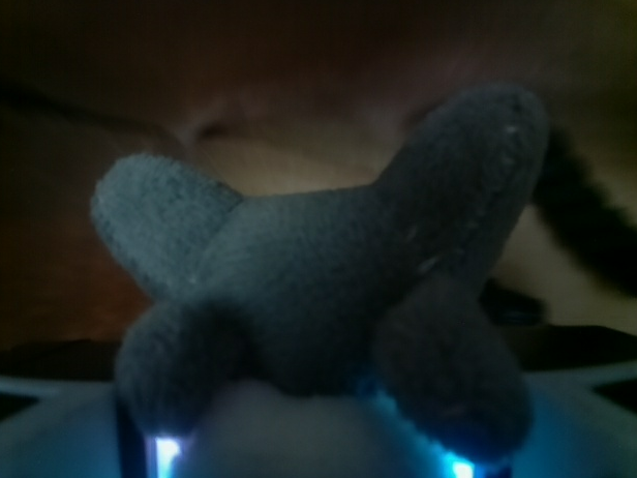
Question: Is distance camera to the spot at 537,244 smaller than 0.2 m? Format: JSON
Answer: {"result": true}

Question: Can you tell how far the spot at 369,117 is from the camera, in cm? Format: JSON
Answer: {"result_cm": 11.8}

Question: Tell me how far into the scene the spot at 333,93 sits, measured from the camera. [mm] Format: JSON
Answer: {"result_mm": 115}

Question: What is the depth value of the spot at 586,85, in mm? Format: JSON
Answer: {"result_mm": 94}

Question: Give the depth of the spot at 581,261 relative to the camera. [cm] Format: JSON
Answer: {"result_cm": 11.4}

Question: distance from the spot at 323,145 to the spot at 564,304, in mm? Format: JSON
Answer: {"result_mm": 103}

